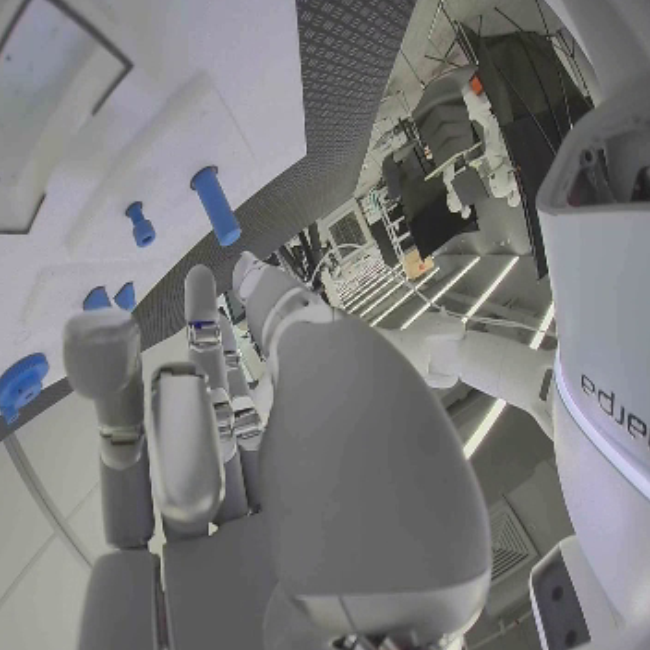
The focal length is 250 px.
camera range to the point at (172, 215) (inches): 6.3
camera-to-point at (180, 109) distance (inches): 3.5
the point at (353, 244) depth (inches): 92.7
farther from viewpoint the point at (237, 183) vs the point at (178, 165): point at (237, 183)
the point at (237, 183) to the point at (312, 187) dist (inches): 7.5
the point at (222, 137) observed depth (inches): 5.1
estimated depth of the point at (312, 187) (inches): 14.2
dist the point at (353, 244) to the point at (180, 109) (inches): 92.5
